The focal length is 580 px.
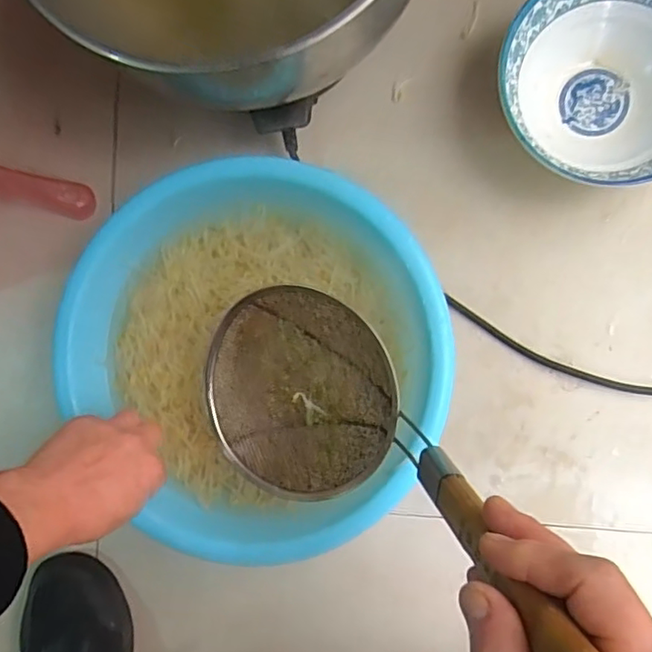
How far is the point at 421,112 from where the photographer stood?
2.015ft

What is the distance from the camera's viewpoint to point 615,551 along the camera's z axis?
54.6 cm

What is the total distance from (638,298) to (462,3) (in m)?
0.349

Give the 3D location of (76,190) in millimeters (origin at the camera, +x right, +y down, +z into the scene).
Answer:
(-262, -141, 627)

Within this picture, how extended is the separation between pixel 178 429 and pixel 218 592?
0.648ft

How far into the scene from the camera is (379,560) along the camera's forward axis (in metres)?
0.573

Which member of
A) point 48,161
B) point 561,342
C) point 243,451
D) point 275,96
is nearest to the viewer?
point 275,96

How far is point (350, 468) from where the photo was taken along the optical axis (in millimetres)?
474

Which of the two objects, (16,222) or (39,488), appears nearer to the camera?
(39,488)

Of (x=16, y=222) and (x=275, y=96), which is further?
(x=16, y=222)

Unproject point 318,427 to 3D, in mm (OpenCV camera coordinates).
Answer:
(-6, 92, 517)

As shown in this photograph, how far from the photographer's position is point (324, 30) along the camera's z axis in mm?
394

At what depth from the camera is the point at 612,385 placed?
0.567m

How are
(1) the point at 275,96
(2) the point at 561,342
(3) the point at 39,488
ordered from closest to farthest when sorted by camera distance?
(3) the point at 39,488 → (1) the point at 275,96 → (2) the point at 561,342

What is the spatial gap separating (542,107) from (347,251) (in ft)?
0.804

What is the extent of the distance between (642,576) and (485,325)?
0.286 metres

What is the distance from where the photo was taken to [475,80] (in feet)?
2.014

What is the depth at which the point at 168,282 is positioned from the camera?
562mm

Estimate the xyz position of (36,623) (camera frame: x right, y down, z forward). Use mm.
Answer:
(-293, 300, 567)

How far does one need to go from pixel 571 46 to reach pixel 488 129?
9.8 centimetres

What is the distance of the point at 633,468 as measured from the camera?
555mm

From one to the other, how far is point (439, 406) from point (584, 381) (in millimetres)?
187
